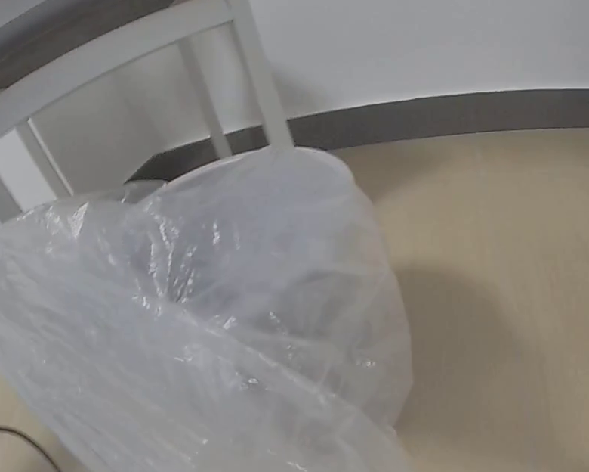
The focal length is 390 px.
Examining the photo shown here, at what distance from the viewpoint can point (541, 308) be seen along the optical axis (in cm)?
39.5

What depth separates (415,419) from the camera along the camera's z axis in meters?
0.346

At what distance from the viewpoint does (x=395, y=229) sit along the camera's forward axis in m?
0.616

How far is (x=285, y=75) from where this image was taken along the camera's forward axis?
2.909 feet

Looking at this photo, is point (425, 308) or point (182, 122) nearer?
point (425, 308)

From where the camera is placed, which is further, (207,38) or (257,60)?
(207,38)

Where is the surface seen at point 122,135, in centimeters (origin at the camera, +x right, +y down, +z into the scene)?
(-42.5, -25.1, 98.4)

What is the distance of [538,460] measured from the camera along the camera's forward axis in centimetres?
26.1

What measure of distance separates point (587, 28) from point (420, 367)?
764 millimetres

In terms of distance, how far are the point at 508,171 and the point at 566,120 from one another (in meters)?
0.259

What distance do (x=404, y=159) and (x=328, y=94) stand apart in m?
0.231

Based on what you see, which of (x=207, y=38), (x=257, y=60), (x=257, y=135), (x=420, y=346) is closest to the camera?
(x=420, y=346)

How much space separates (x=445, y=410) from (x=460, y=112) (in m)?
0.692

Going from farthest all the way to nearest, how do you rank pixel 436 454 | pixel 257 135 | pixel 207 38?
pixel 257 135 → pixel 207 38 → pixel 436 454

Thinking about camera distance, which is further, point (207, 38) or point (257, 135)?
point (257, 135)

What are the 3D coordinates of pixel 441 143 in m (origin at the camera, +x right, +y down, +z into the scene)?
(0.312, -0.215, 0.834)

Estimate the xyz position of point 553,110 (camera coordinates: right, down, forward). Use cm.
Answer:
(54.2, -30.8, 74.0)

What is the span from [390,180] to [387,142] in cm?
18.9

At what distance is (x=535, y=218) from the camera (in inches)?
20.98

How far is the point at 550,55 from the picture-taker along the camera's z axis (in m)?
0.682

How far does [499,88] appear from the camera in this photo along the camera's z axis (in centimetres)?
76.0

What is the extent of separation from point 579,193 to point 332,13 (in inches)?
23.41

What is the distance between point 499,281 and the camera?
1.490 feet
